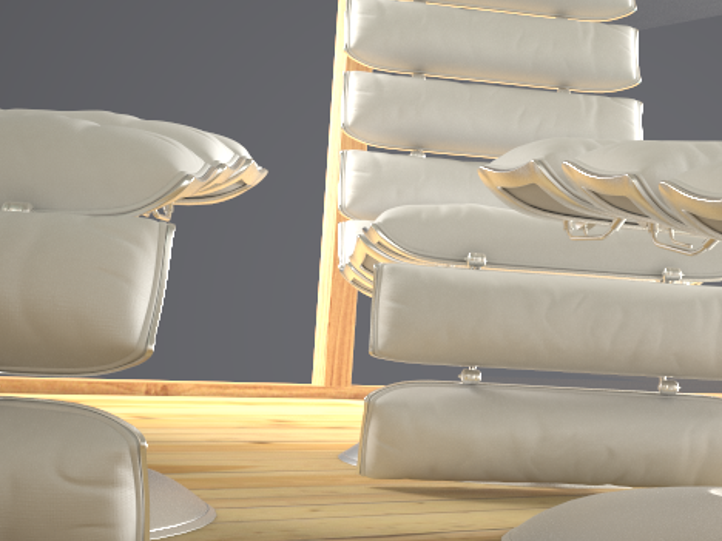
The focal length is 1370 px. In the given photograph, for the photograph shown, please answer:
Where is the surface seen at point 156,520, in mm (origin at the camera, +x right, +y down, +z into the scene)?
(-202, 250, 1402)

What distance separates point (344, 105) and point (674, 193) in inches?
54.8

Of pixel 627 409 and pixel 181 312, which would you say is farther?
pixel 181 312

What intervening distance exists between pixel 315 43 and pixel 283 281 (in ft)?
2.05

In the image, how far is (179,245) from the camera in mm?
3415

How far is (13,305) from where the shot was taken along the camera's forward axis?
1107 mm

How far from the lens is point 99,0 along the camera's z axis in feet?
10.8

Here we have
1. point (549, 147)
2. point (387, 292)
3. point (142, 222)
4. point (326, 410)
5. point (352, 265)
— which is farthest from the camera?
point (326, 410)

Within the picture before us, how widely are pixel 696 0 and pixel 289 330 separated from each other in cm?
179

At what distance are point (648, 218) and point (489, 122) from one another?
116cm

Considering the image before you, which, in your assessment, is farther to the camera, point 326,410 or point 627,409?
point 326,410

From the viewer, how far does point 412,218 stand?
188cm

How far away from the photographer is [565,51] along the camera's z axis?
8.32ft

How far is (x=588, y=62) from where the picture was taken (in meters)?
2.55

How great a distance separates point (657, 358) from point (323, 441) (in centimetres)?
81

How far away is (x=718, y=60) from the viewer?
4370 millimetres

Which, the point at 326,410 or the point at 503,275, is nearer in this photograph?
the point at 503,275

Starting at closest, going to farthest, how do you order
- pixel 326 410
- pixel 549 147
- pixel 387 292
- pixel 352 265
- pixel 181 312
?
1. pixel 549 147
2. pixel 387 292
3. pixel 352 265
4. pixel 326 410
5. pixel 181 312

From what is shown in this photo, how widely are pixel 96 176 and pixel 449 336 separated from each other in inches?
26.1

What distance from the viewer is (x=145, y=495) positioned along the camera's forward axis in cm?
114

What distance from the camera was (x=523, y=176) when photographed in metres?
1.38

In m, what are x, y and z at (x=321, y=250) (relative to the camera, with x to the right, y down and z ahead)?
(-0.10, -0.05, 3.62)

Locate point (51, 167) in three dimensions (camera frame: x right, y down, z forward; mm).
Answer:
(-268, -90, 1236)
